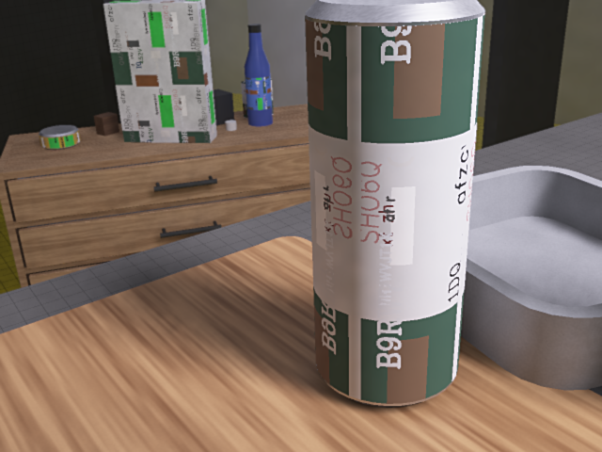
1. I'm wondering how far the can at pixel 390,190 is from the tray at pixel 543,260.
15.8 cm
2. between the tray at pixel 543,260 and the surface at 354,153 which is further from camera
the tray at pixel 543,260
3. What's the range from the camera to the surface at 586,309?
22.9 cm
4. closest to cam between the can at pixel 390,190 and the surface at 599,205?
the can at pixel 390,190
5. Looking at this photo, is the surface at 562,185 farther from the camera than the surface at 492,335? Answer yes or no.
yes
